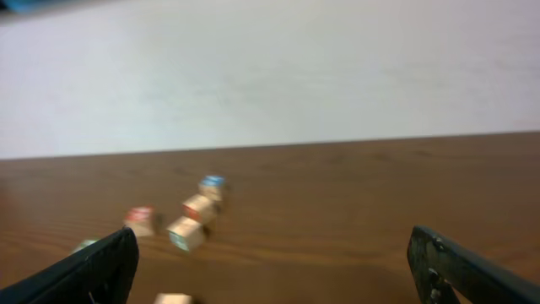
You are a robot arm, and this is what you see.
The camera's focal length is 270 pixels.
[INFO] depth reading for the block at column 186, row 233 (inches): 14
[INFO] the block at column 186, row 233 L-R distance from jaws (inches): left 4
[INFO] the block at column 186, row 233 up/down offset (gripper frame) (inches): down 7
